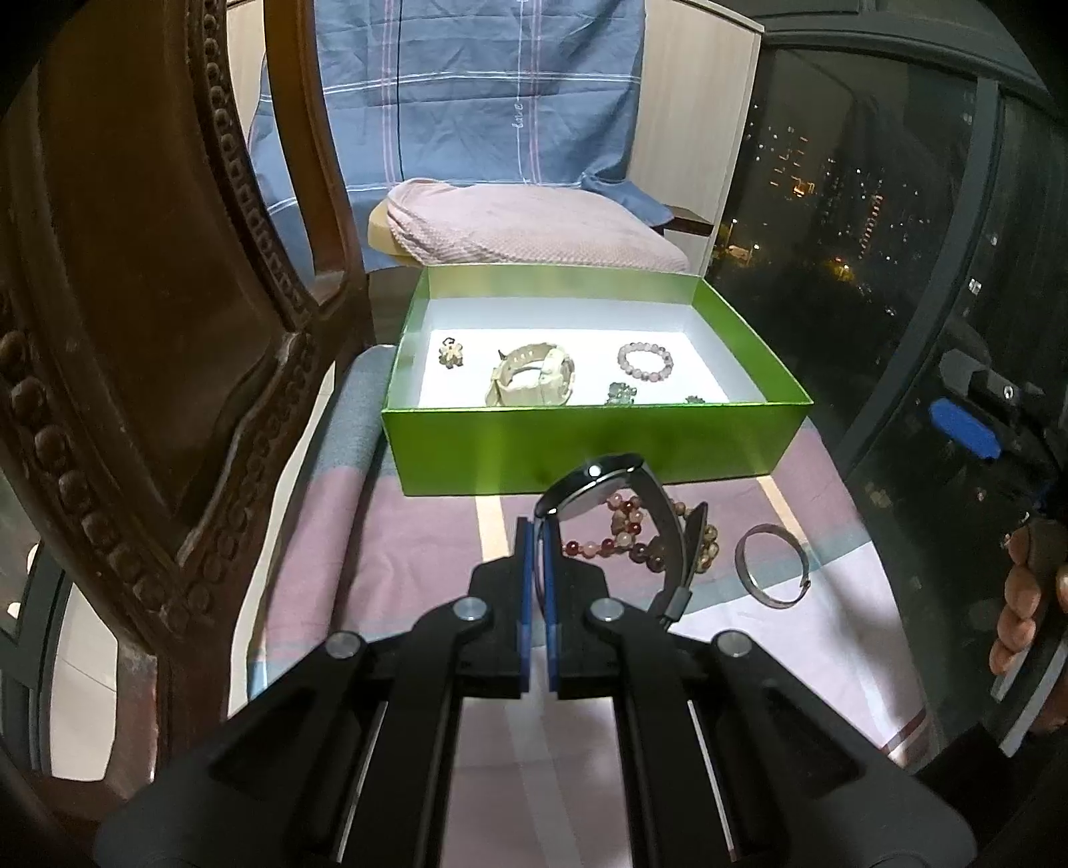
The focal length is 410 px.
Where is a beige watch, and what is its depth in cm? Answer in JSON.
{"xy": [554, 366], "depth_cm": 29.8}
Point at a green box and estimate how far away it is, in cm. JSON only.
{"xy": [446, 450], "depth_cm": 22.3}
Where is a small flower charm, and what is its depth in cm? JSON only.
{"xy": [450, 354], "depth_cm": 34.5}
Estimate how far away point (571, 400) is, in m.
0.331
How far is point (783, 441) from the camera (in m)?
0.255
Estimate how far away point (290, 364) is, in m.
0.192
